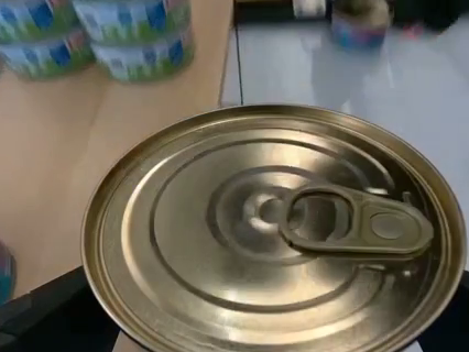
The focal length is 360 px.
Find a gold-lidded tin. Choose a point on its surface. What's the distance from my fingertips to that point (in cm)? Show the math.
Where the fingertips would meet: pixel (265, 264), depth ≈ 11.0 cm
Gold-lidded tin: pixel (240, 282), depth ≈ 7.6 cm
Forward = object depth − fingertip depth = 7.6 − 11.0 = -3.4 cm
Right of the fingertips ≈ -0.8 cm
Down from the fingertips ≈ -0.2 cm
Distance = √(forward² + right² + down²) = √((-3.4)² + (-0.8)² + (-0.2)²) = 3.5 cm
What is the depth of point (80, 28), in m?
0.278
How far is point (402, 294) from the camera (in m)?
0.072
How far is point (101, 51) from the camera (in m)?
0.266
